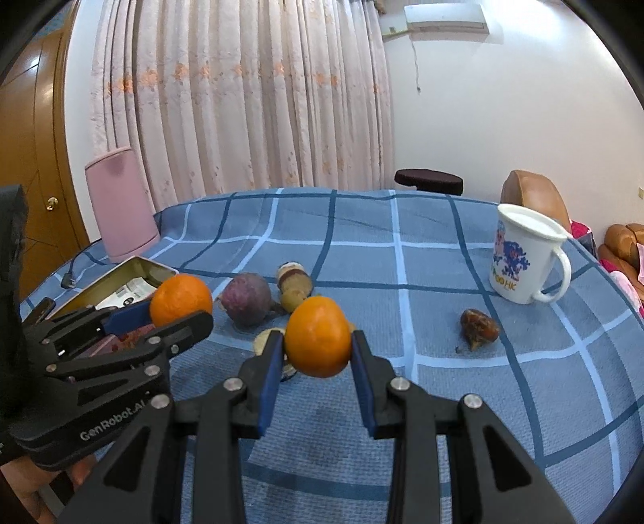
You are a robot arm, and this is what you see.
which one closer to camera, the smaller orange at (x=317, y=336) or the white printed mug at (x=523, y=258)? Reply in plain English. Of the smaller orange at (x=317, y=336) and the white printed mug at (x=523, y=258), nearest the camera position is the smaller orange.
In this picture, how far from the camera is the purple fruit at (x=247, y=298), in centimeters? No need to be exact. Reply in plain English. The purple fruit at (x=247, y=298) appears at a camera distance of 21 cm.
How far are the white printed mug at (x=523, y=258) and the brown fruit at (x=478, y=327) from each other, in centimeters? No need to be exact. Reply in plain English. The distance from the white printed mug at (x=523, y=258) to the brown fruit at (x=478, y=327) is 11 cm.
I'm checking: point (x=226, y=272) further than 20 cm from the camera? Yes
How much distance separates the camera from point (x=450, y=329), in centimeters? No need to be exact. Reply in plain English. Point (x=450, y=329) sits 20 cm from the camera.
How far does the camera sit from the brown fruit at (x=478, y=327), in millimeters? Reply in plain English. Relative to the camera, the brown fruit at (x=478, y=327) sits at a depth of 168 mm.
